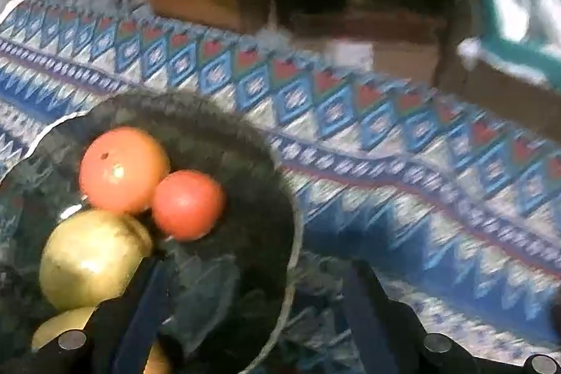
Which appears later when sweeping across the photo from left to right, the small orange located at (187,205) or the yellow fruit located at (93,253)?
the small orange

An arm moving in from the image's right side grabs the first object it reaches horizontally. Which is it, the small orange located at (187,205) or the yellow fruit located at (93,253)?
the small orange

